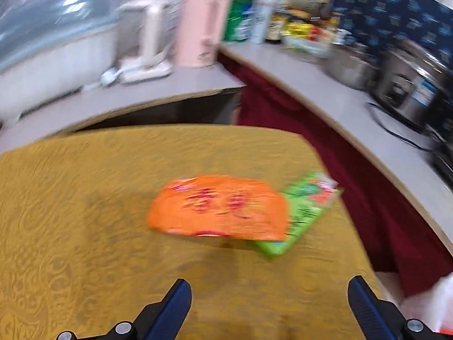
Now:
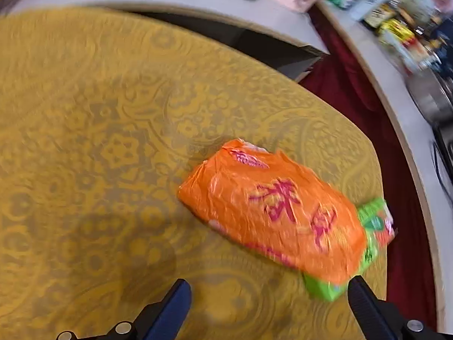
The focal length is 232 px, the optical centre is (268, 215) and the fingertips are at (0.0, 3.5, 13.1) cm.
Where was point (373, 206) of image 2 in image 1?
[303, 178]
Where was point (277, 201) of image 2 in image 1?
[201, 201]
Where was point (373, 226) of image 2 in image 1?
[308, 193]
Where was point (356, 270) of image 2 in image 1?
[289, 226]
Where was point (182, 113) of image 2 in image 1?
[139, 180]
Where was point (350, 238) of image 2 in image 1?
[267, 204]
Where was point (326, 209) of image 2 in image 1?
[237, 193]
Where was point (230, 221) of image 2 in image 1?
[177, 225]
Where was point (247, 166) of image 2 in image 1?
[181, 191]
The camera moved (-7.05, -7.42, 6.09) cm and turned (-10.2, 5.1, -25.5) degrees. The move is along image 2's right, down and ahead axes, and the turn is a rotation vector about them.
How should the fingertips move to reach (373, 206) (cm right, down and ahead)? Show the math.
Match in image 1: (303, 178)
Lens distortion: too large to triangulate
Depth ≈ 25.9 cm
Right of the camera ≈ 12.7 cm
Down from the camera ≈ -1.1 cm
Offset = (right, down, depth) - fingertips = (12.7, -1.1, 25.9) - (0.0, 3.5, 13.1) = (12.7, -4.6, 12.8) cm
Between the fingers? no
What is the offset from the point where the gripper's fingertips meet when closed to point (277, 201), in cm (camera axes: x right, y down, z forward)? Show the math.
Match in image 1: (201, 201)
Lens distortion: small
Corrected for the turn = (201, 201) rotated by (10.2, -5.1, 25.5) degrees = (199, 124)
Parallax in x = 199 - 277 = -78 px
Pixels from centre = 199 - 268 = -69 px
Depth = (focal length * move right - pixels from centre * move ahead) / parallax = (232 * (-7.05) - (-69) * 6.09) / (-78) = (-1635.6 - (-420.21)) / (-78) = -1215.39 / (-78) = 15.6 cm
Right of the camera = (x - centre x) * depth / focal length = (277 - 268) * 15.6 / 232 = 0.6 cm
Down from the camera = (y - centre y) * depth / focal length = (201 - 215) * 15.6 / 232 = -0.9 cm
Offset = (right, down, depth) - fingertips = (0.6, -0.9, 15.6) - (0.0, 3.5, 13.1) = (0.6, -4.4, 2.5) cm
Between the fingers? no
